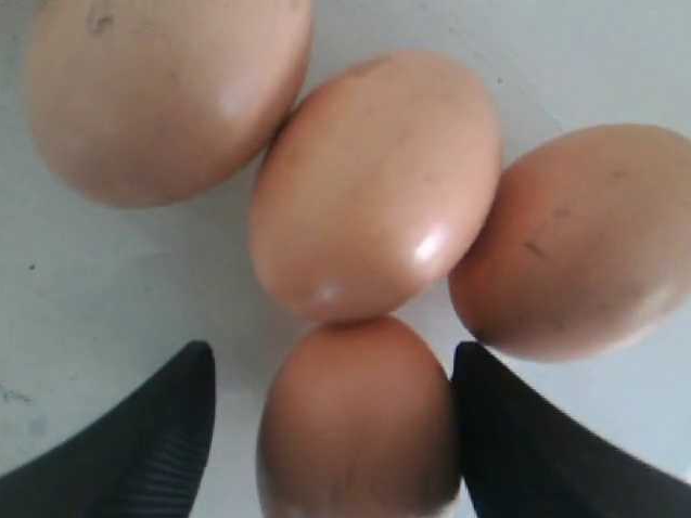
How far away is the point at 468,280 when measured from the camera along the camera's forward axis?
0.366 feet

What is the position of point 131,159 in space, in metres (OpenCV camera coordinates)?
(-0.035, -0.016, 0.087)

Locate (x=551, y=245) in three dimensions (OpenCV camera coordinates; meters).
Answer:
(0.038, -0.003, 0.099)

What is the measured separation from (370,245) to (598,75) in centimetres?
9.8

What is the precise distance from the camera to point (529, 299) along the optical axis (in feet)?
0.34

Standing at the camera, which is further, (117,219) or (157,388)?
(117,219)

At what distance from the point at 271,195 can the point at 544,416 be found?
0.190 feet

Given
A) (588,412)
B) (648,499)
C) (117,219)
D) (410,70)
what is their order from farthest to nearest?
(588,412), (117,219), (410,70), (648,499)

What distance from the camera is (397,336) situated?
0.10 metres

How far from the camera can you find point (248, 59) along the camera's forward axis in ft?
0.28

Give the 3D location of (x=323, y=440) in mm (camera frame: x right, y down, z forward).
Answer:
(-4, 31, 94)

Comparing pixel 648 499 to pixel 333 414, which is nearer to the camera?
pixel 648 499

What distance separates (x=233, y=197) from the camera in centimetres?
13.2

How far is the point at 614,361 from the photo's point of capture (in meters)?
0.16

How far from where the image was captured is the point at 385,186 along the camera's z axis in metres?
0.09

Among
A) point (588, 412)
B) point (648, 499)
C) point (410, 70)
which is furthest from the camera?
point (588, 412)

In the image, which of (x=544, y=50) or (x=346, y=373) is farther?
(x=544, y=50)

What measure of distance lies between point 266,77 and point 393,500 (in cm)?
7.4

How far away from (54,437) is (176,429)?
0.06 meters

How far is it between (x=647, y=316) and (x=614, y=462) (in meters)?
0.04

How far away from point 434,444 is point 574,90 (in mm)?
103

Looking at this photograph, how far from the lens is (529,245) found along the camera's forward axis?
0.10 metres

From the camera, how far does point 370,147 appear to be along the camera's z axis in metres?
0.09
